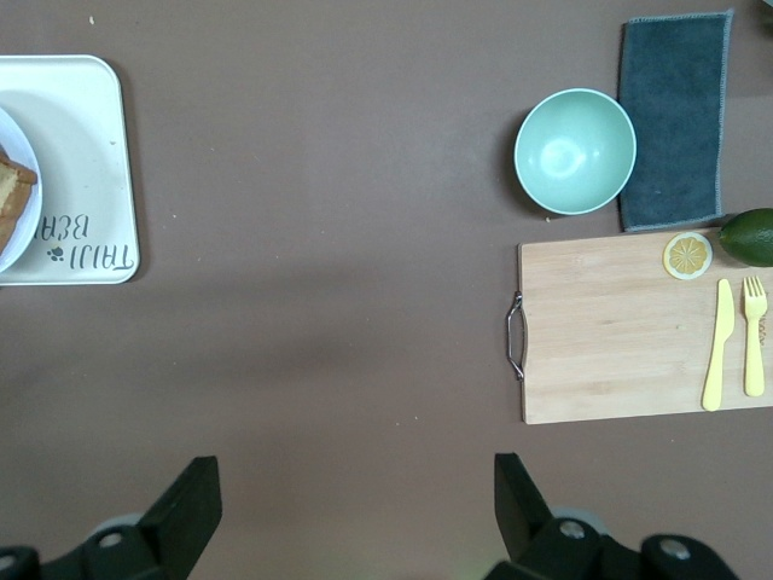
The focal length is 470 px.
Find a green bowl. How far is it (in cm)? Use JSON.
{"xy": [575, 144], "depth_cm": 54.6}
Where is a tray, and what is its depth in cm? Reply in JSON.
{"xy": [63, 99], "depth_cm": 54.9}
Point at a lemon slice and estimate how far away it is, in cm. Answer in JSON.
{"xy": [689, 254], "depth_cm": 56.4}
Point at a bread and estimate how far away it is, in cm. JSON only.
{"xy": [17, 180], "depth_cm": 52.1}
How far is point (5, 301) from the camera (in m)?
0.593
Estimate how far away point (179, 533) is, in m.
0.119
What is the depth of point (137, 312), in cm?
59.5
